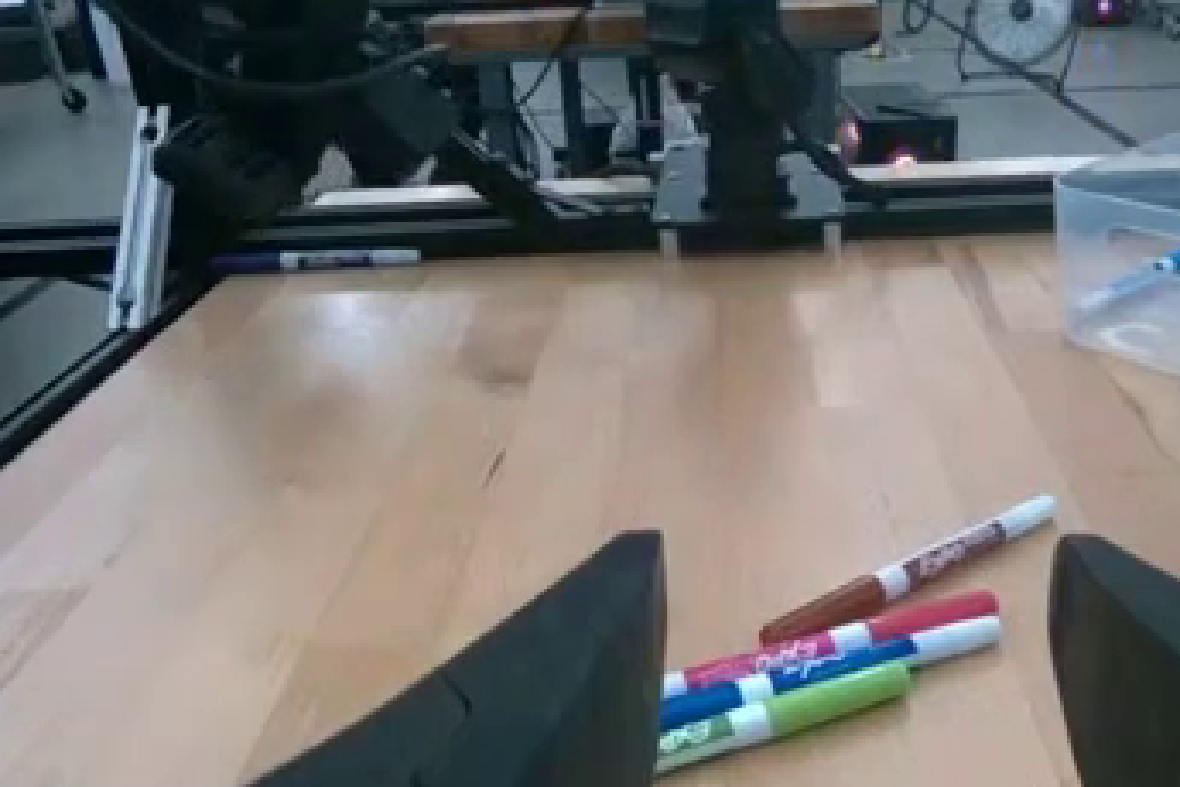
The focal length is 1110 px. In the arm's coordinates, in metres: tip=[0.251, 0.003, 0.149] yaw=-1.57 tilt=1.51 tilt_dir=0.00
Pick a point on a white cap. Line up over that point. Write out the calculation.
White cap: at (945, 641)
Where the gripper would land: below the picture
Offset right in the picture ≈ 0.047 m
Offset up in the picture ≈ 0.205 m
Picture right, in the arm's axes = (cos(yaw), sin(yaw)) = (cos(-1.57), sin(-1.57)) = (0.001, -1.000)
Picture up, in the arm's axes = (-sin(yaw), cos(yaw)) = (1.000, 0.001)
Move = offset right × picture right + offset up × picture up = 0.047 × (0.001, -1.000) + 0.205 × (1.000, 0.001) = (0.205, -0.047) m
New position = tip + move = (0.251, 0.003) + (0.205, -0.047) = (0.456, -0.044) m
Length of the move = √(0.205² + (-0.047)²) = 0.210 m
Lined up before moving (within 0.02 m)? 0.210 ≥ 0.02, so no
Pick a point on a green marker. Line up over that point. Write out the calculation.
Green marker: at (856, 692)
Where the gripper would land: below the picture
Offset right in the picture ≈ 0.016 m
Offset up in the picture ≈ 0.182 m
Picture right, in the arm's axes = (cos(yaw), sin(yaw)) = (cos(-1.57), sin(-1.57)) = (0.001, -1.000)
Picture up, in the arm's axes = (-sin(yaw), cos(yaw)) = (1.000, 0.001)
Move = offset right × picture right + offset up × picture up = 0.016 × (0.001, -1.000) + 0.182 × (1.000, 0.001) = (0.182, -0.016) m
New position = tip + move = (0.251, 0.003) + (0.182, -0.016) = (0.433, -0.013) m
Length of the move = √(0.182² + (-0.016)²) = 0.183 m
Lined up before moving (within 0.02 m)? 0.183 ≥ 0.02, so no
